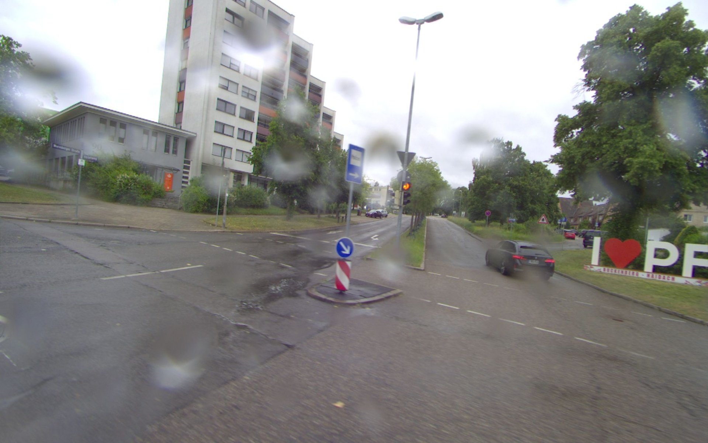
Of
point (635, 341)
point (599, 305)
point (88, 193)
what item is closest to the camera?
point (635, 341)

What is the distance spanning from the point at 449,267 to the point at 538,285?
12.5 feet

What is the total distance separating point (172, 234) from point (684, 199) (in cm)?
2600

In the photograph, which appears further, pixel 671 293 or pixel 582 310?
pixel 671 293

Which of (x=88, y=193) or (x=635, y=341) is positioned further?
(x=88, y=193)

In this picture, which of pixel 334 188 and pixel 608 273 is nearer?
pixel 608 273

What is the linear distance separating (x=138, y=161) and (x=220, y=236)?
93.7ft

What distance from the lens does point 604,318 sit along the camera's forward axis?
9.23m

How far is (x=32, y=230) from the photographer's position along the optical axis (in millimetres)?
12001

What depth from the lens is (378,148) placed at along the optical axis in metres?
7.54

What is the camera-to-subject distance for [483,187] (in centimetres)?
5763

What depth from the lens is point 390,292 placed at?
844cm

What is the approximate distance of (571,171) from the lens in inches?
884

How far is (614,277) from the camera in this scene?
16.3 metres

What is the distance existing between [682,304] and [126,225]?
21954mm

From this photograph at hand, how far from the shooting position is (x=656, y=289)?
45.4 ft

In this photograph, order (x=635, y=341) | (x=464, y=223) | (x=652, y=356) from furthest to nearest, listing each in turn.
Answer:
(x=464, y=223) > (x=635, y=341) > (x=652, y=356)

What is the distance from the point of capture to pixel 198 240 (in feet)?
48.4

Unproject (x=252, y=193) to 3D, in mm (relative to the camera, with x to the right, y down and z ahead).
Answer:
(-10252, -3549, 35961)

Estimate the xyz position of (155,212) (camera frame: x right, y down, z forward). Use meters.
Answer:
(-13.80, -1.24, 25.14)

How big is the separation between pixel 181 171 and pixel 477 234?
37.4m

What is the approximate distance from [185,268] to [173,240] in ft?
18.2

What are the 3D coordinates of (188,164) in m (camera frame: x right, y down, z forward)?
(-19.94, -7.74, 43.41)
